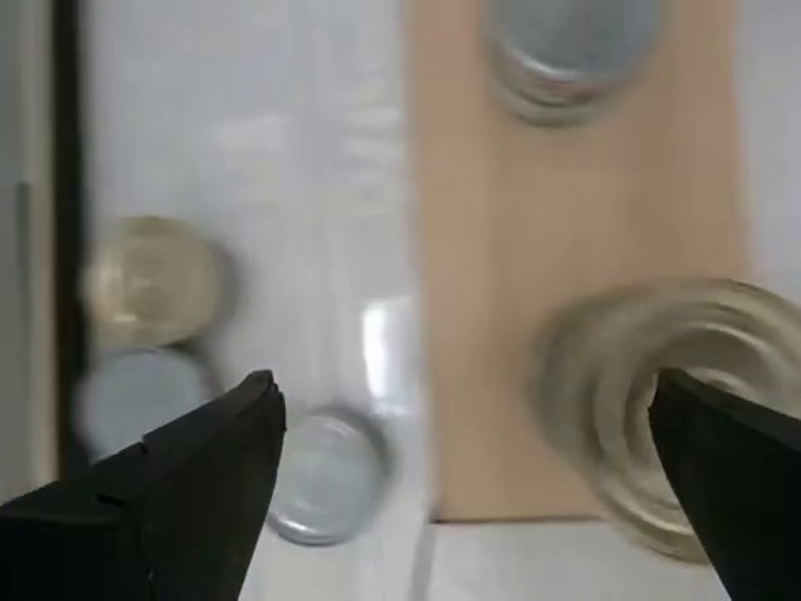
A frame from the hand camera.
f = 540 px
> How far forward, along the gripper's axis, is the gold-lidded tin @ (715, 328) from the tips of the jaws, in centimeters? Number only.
5.2
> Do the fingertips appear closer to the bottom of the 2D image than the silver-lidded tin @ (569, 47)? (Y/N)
Y.
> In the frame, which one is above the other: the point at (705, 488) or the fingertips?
The fingertips.
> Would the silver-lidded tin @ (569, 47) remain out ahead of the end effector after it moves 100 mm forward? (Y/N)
Y.
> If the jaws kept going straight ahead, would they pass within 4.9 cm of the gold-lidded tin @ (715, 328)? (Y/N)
N.
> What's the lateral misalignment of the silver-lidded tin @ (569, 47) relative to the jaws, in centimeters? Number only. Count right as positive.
6.6
